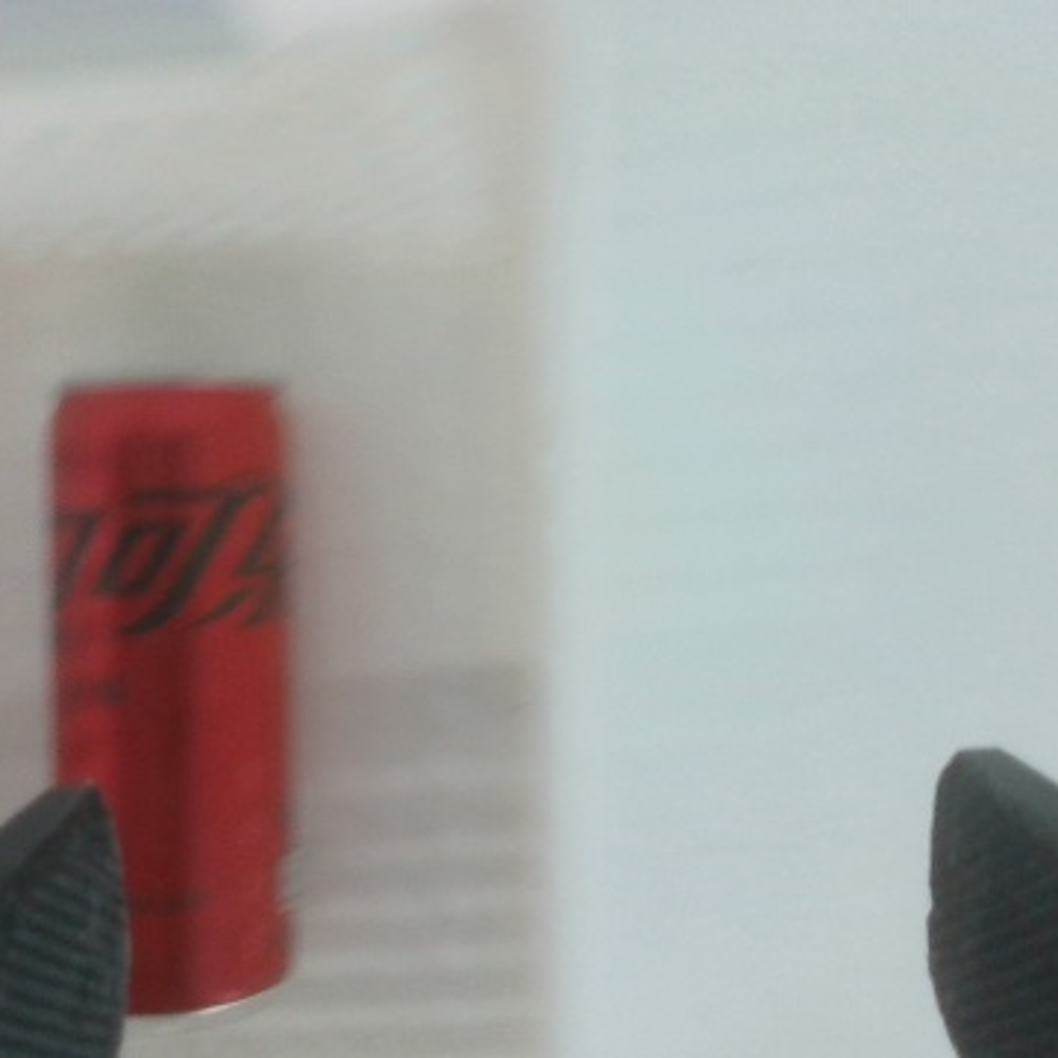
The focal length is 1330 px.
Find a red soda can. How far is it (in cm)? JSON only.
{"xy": [166, 451], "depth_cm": 27.6}
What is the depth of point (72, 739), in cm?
27.8
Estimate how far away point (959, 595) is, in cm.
34.3
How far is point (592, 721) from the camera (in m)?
0.348
